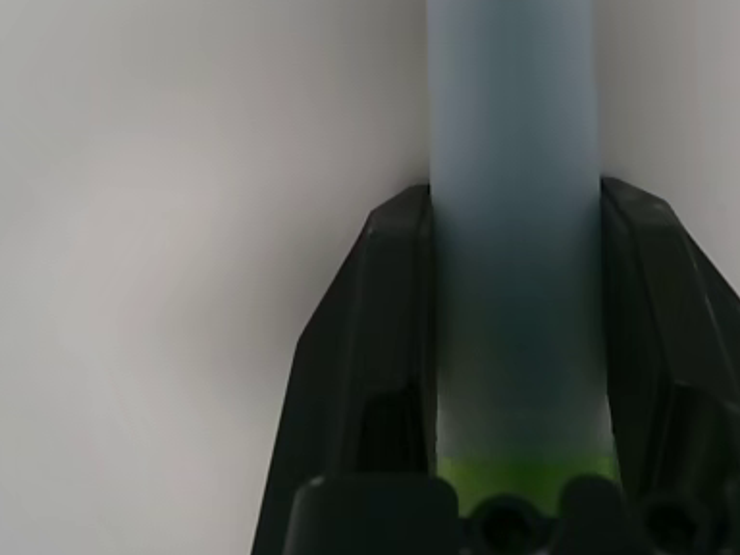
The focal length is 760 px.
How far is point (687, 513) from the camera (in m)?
0.06
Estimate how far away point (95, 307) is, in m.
0.12
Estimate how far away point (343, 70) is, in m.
0.12
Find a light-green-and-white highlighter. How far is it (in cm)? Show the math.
Position in the image: (511, 141)
Edge pixels: (435, 219), (600, 215)
Apparent span = sqrt((600 - 435)^2 + (219 - 215)^2) = 165 px
Actual span: about 2.3 cm
Distance = focal length * actual span / apparent span = 760 * 2.3 / 165 = 10.6 cm
